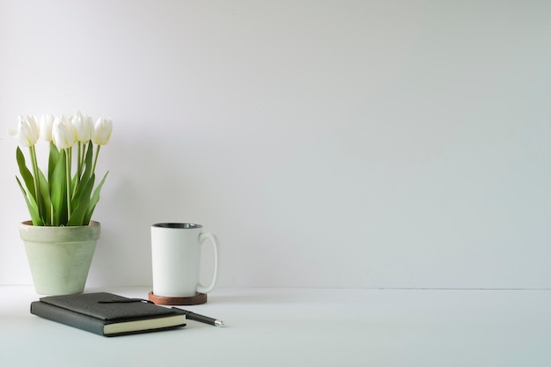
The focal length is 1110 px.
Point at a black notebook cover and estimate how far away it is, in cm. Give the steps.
Position in the image: (108, 313)
Endpoints: (31, 306), (184, 320)
Size in the image = √((184 − 31)² + (320 − 306)²) = 154 px
Real size ≈ 21.7 cm
Depth = focal length × real size ÷ size in the image = 1110 × 21.7 ÷ 154 = 156.4 cm
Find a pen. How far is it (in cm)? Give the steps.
Position in the image: (202, 318)
Endpoints: (173, 307), (223, 325)
Size in the image = √((223 − 173)² + (325 − 307)²) = 53 px
Real size ≈ 7.6 cm
Depth = focal length × real size ÷ size in the image = 1110 × 7.6 ÷ 53 = 159.2 cm
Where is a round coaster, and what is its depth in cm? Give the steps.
Position in the image: (178, 299)
Endpoints: (149, 299), (206, 299)
Size in the image = 206 − 149 = 57 px
Real size ≈ 9.0 cm
Depth = focal length × real size ÷ size in the image = 1110 × 9.0 ÷ 57 = 175.3 cm
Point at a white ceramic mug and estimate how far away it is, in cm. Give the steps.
Position in the image: (179, 259)
Endpoints: (179, 223), (180, 296)
Size in the image = √((180 − 179)² + (296 − 223)²) = 73 px
Real size ≈ 11.5 cm
Depth = focal length × real size ÷ size in the image = 1110 × 11.5 ÷ 73 = 174.9 cm
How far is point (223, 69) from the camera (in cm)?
192.8
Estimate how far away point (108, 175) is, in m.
1.92
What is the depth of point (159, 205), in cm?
193.2
